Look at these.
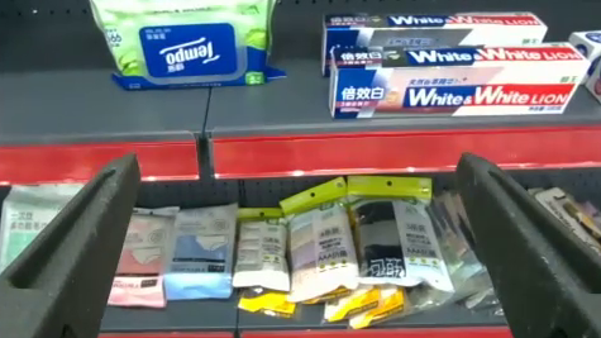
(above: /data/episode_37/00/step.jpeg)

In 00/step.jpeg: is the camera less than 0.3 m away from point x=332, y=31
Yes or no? no
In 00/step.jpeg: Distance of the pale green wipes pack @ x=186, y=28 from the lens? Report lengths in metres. Depth: 0.398 m.
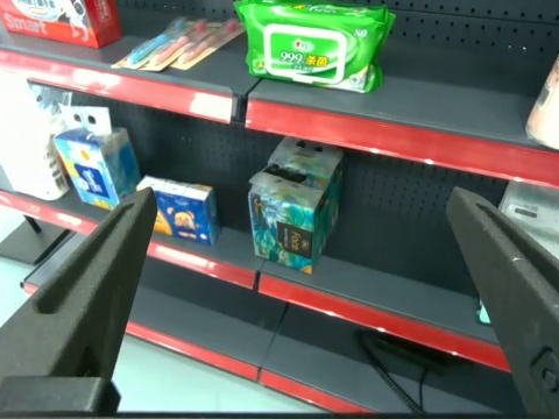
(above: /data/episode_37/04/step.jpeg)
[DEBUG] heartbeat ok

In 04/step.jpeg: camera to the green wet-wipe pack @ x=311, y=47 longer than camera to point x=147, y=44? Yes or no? no
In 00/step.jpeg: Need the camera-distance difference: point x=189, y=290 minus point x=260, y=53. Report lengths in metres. About 0.270 m further away.
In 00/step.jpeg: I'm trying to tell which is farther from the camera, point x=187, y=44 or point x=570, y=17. Point x=570, y=17 is farther.
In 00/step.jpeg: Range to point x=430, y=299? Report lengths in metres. 0.652 m, roughly.
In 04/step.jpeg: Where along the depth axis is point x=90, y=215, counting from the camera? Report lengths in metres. Looks like 0.881 m.
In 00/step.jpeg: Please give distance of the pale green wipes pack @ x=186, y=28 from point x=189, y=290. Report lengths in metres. I'd say 0.466 m.
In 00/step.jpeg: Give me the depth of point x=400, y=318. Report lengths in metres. It's 0.676 m away.
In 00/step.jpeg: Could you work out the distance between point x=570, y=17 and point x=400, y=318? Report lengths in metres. ~0.493 m
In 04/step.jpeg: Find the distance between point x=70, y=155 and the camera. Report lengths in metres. It's about 0.813 m away.
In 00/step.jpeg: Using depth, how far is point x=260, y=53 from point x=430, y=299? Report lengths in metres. ~0.459 m
